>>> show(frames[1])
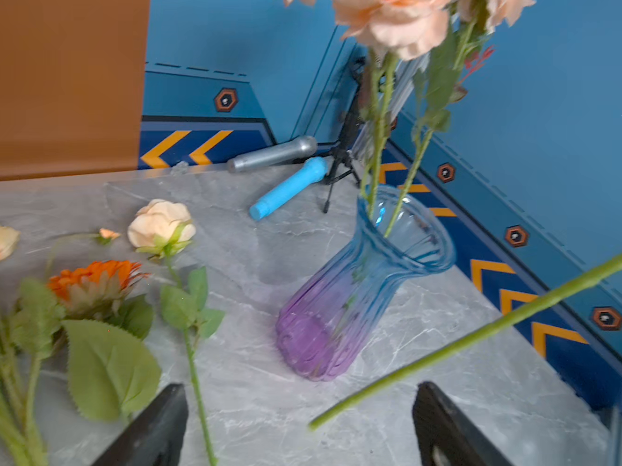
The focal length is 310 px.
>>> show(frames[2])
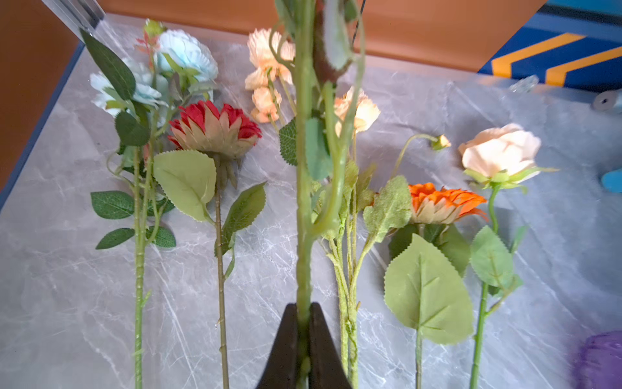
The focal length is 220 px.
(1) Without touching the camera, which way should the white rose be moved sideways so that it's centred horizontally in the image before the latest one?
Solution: Right
